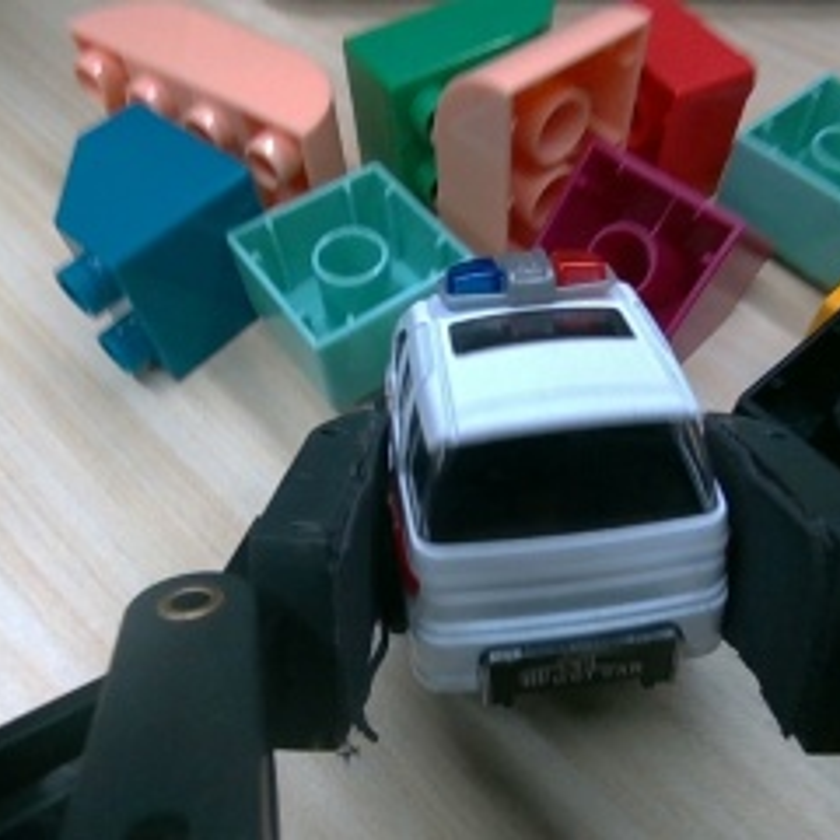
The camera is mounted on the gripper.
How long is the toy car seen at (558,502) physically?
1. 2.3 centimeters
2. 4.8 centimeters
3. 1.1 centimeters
2
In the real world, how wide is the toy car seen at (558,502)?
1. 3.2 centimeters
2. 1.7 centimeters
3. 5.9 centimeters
1
